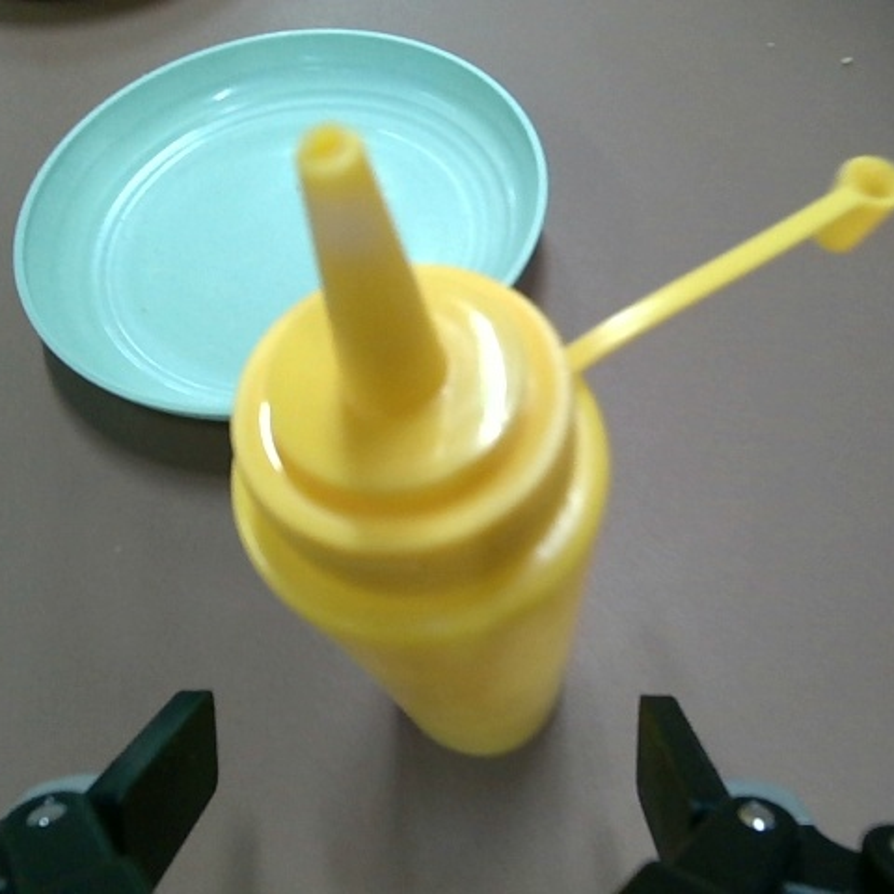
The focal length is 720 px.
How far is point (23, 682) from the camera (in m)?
0.214
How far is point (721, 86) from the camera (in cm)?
32.8
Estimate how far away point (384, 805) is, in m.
0.193
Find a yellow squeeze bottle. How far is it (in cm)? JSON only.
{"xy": [421, 520], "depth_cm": 7.2}
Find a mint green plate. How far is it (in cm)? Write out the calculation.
Location: (161, 205)
Opposite edges: (29, 321), (507, 93)
Apparent size = sqrt((507 - 29)^2 + (321 - 93)^2) = 530 px
Real size ≈ 19.7 cm
Depth = focal length * real size / apparent size = 720 * 19.7 / 530 = 26.8 cm
